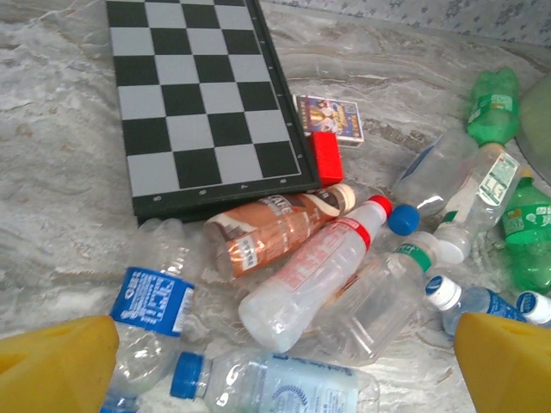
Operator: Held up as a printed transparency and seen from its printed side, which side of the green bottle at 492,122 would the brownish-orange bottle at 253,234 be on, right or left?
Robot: left
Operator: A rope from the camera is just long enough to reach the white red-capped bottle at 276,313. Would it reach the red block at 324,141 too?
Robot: no
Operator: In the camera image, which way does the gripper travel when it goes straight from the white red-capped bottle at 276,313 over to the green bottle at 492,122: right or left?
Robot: right
